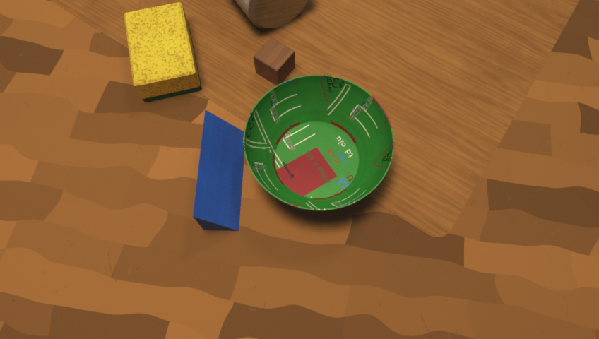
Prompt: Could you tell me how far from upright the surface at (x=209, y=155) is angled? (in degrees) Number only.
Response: 35

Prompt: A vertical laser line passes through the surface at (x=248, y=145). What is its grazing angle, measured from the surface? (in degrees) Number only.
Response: 17

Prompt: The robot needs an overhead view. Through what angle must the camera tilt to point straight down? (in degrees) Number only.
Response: 22

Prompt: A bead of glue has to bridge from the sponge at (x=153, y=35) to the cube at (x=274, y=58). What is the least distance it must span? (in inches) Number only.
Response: 2.2

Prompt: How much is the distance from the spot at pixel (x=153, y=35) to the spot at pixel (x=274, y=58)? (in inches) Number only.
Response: 4.6

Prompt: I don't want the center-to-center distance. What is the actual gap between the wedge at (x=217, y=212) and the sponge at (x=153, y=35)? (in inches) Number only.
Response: 1.9

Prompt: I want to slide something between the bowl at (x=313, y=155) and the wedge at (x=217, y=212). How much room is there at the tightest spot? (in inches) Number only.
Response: 1.1

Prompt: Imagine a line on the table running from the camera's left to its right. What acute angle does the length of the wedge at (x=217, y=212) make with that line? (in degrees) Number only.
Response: 89

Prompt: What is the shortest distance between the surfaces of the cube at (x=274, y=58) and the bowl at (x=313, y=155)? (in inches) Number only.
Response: 1.2

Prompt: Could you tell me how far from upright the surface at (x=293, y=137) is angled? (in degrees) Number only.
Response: 90

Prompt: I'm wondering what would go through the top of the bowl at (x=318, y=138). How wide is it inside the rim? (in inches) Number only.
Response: 4.7

